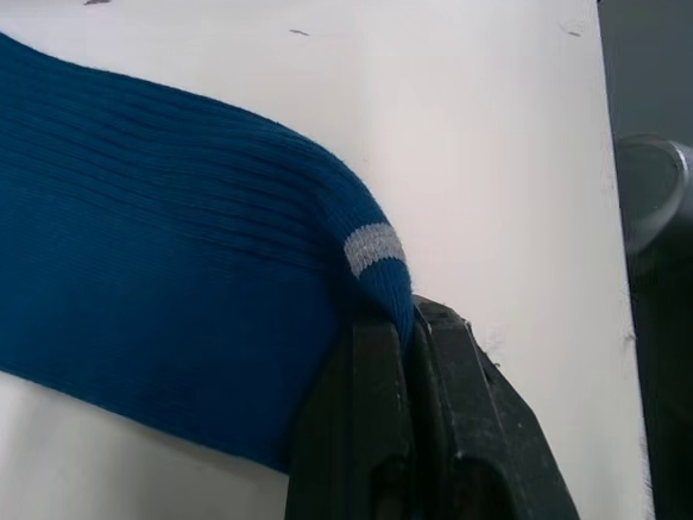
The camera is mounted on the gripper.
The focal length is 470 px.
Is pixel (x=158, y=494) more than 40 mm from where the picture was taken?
yes
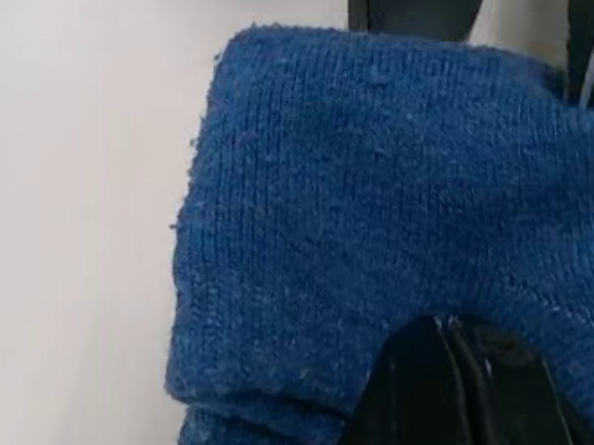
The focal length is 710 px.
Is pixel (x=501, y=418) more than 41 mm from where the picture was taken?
yes
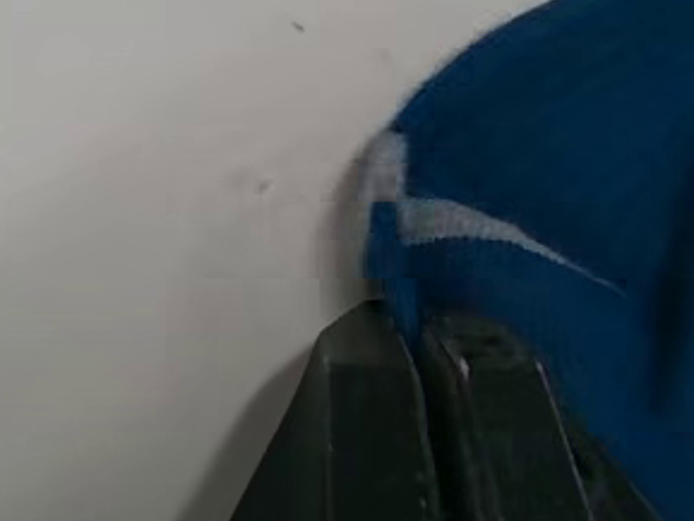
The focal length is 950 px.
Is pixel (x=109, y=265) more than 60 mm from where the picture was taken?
yes
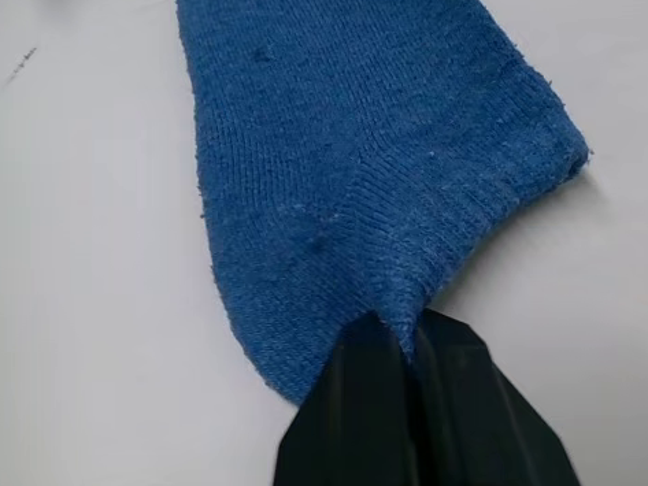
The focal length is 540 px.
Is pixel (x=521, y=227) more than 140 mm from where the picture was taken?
no
